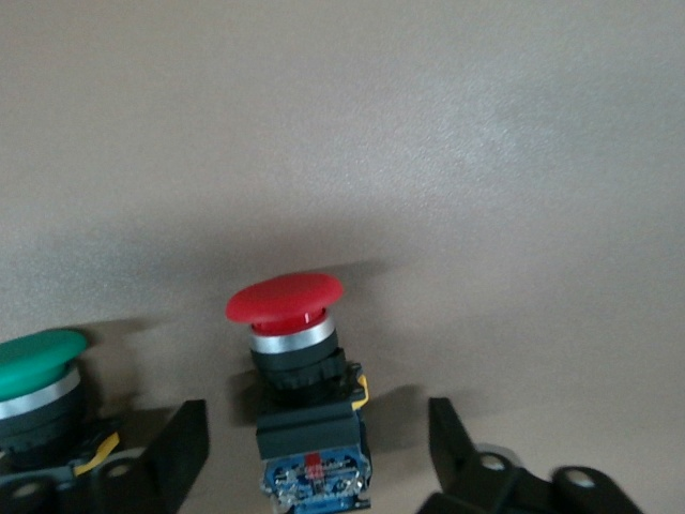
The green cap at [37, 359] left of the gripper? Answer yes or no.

yes

